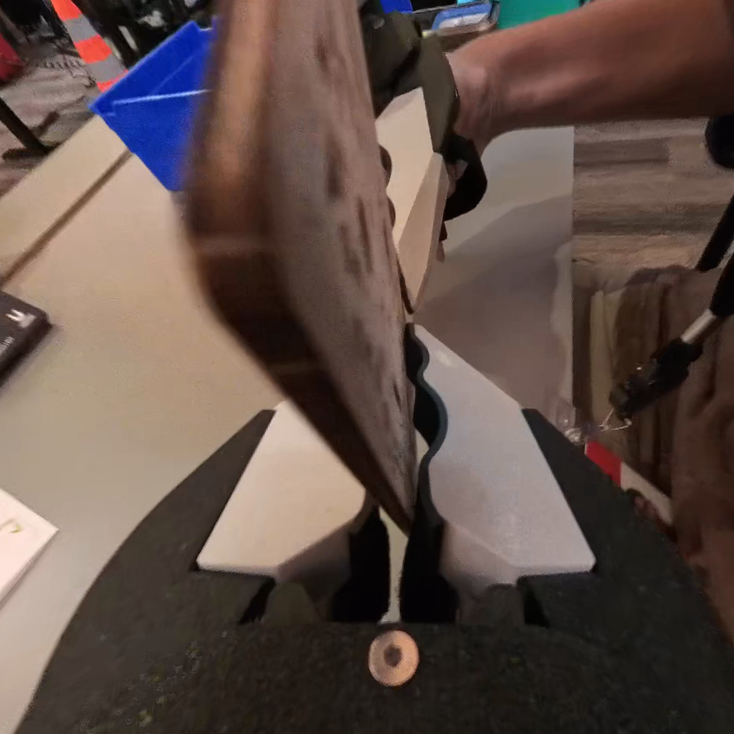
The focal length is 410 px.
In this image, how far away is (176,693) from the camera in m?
0.05

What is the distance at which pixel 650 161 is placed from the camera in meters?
1.30

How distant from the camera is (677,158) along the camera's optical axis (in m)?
1.28

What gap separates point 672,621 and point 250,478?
0.07 meters

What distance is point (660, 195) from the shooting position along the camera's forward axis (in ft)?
3.94

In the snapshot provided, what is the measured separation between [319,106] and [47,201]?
2.272 feet

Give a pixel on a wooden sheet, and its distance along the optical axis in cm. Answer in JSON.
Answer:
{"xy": [304, 184], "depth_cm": 4.3}

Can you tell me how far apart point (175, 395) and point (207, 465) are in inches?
10.34

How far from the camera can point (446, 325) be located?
29.4 cm

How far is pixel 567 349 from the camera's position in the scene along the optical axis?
0.26m

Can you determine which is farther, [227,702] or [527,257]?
[527,257]

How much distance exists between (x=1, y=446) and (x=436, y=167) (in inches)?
14.84

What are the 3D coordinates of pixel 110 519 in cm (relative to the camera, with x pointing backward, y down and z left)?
(-27.4, 9.8, 16.1)

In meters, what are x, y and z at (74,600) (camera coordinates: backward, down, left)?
(-0.249, 0.135, 0.167)

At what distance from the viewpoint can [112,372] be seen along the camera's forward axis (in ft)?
1.16

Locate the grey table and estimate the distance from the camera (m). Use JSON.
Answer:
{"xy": [135, 362], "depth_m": 0.354}

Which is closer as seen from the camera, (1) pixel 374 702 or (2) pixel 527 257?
(1) pixel 374 702

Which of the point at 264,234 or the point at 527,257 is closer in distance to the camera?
the point at 264,234

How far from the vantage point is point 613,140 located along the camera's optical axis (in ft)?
4.64
